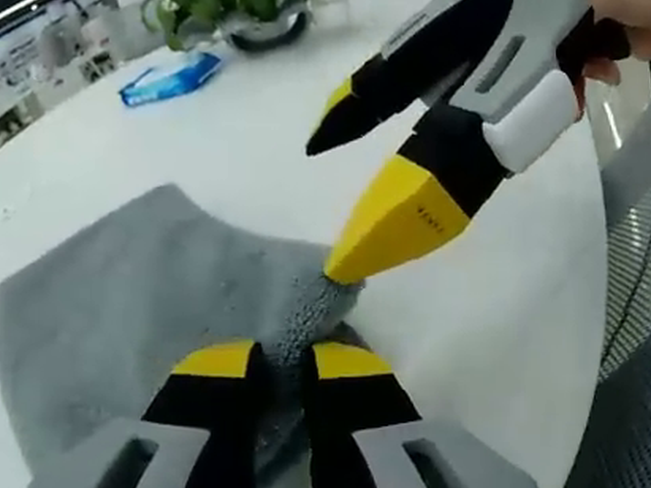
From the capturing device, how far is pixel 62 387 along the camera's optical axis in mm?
109

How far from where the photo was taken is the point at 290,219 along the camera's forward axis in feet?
0.73

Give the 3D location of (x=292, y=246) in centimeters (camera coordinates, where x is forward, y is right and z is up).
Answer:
(15.6, -1.5, -0.1)

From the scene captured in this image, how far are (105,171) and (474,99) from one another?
1.252 ft

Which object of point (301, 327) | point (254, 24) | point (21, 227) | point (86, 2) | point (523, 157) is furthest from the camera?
point (86, 2)

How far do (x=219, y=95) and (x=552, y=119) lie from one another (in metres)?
0.43

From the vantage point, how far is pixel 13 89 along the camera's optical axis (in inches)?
68.64

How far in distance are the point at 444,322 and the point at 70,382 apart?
17.9cm

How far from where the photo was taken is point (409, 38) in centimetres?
13.4

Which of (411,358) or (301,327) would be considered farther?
(411,358)

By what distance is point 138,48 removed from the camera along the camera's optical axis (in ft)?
5.23

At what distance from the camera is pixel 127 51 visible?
1.57m

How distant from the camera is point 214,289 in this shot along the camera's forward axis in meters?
0.14

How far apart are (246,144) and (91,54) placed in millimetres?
2918

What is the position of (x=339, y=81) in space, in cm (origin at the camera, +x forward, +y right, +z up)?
(37.7, 2.2, 19.7)

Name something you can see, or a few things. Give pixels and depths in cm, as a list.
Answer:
- white table (230,149): 30.0 cm
- folded grey towel (135,308): 13.9 cm
- blue packet (170,78): 43.7 cm

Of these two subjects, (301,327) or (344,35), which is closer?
(301,327)

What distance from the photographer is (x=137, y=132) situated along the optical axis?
1.255 ft
